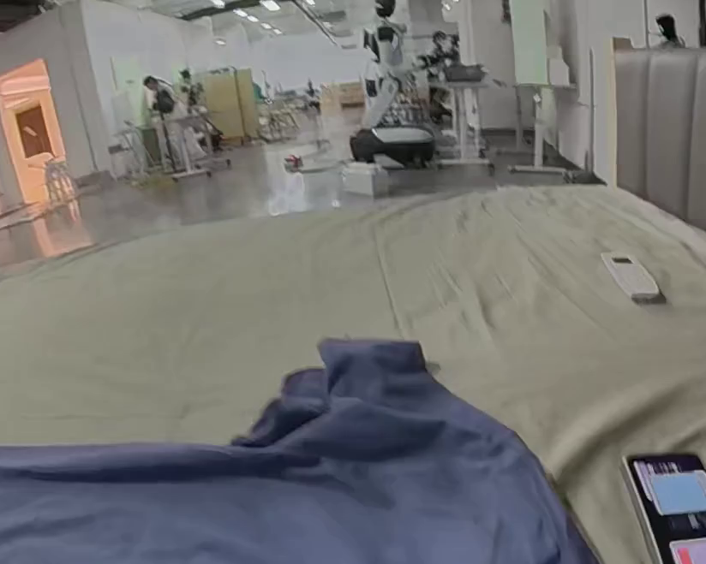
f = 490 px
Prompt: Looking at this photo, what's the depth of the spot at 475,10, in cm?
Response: approx. 498.4 centimetres

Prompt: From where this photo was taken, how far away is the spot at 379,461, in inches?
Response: approx. 13.9 inches

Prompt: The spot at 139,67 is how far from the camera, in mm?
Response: approx. 6500 millimetres

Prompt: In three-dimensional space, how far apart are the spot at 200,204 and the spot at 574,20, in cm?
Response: approx. 333.3 centimetres

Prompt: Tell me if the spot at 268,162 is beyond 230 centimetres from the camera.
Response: yes

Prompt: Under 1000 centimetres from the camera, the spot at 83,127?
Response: yes

